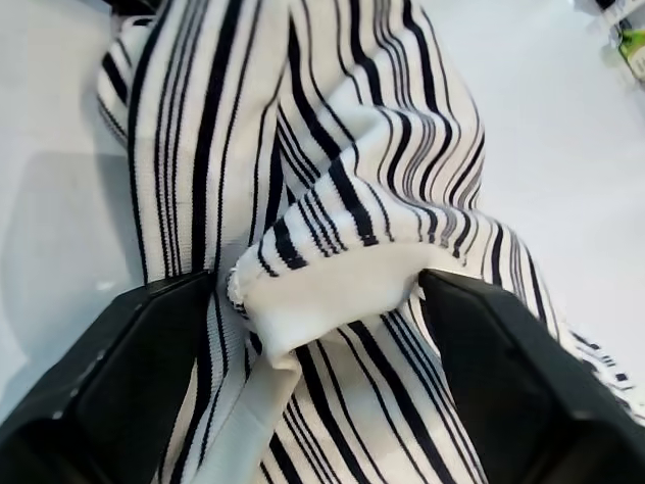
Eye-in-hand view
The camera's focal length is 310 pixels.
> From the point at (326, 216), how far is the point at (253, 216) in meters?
0.028
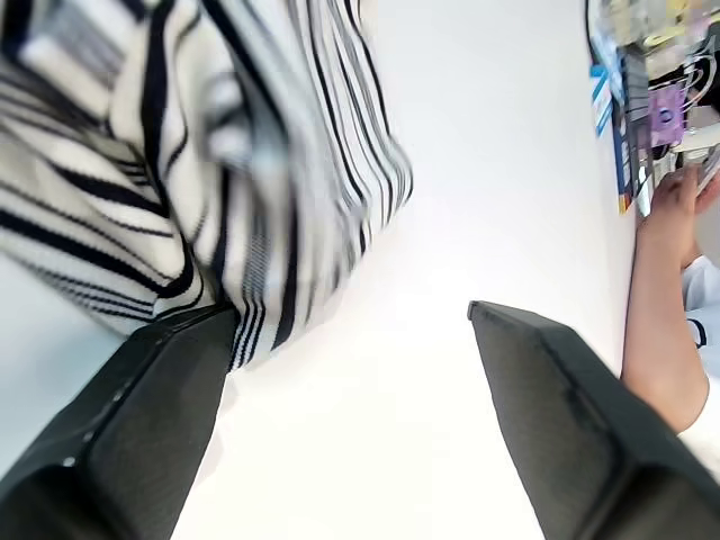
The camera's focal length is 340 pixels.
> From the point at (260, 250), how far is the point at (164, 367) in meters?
0.039
